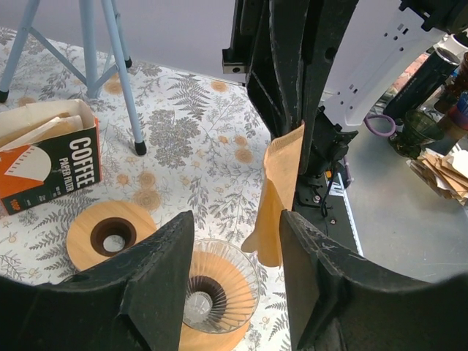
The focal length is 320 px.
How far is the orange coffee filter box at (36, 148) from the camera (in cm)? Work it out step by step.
Real span ~ 13.6 cm
Edges: (21, 106), (54, 198)
Span in pixels = sqrt((54 - 21)**2 + (198 - 106)**2) = 98 px
Depth = focal length * real span / span in pixels = 320 * 13.6 / 98 = 44.4 cm
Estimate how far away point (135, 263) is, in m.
0.08
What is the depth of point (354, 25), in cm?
75.1
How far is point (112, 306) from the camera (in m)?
0.06
